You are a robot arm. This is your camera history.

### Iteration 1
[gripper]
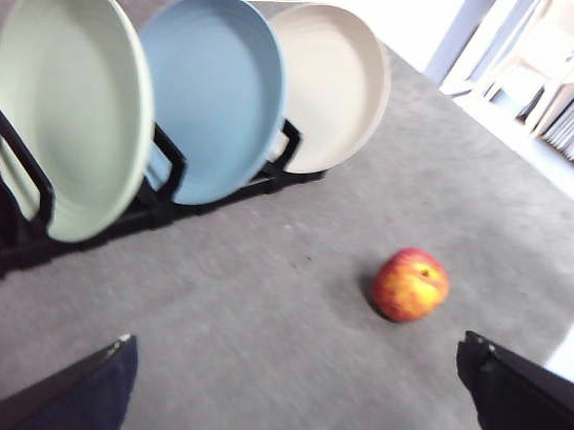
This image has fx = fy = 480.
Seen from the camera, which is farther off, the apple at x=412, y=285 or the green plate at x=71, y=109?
the apple

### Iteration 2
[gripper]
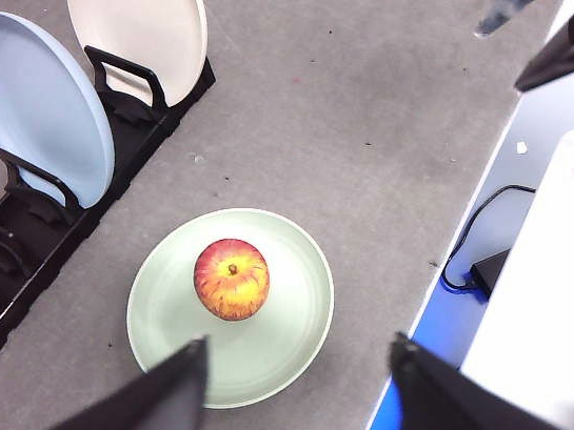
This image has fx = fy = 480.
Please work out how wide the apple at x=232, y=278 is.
6.5cm
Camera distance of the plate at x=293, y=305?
47.2cm
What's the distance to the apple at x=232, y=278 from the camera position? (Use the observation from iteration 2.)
40.8cm
